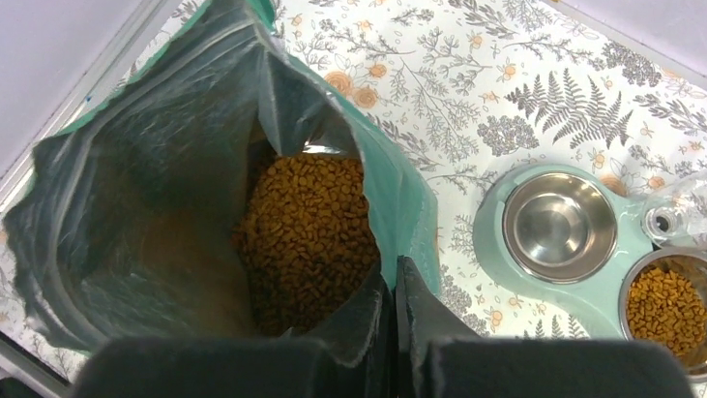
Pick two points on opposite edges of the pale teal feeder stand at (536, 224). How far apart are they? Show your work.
Actual size ≈ 16.6 cm
Edges: (485, 196), (626, 275)
Apparent size = √((626 − 485)² + (275 − 196)²) = 162 px
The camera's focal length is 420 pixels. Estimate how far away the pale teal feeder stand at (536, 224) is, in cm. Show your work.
Distance from the camera = focal length × actual size ÷ apparent size = 420 × 16.6 ÷ 162 = 43.0 cm
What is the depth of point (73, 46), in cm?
55.4
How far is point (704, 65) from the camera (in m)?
0.52
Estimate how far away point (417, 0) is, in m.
0.55
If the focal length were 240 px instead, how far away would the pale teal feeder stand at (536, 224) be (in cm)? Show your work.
Distance from the camera = focal length × actual size ÷ apparent size = 240 × 16.6 ÷ 162 = 24.6 cm
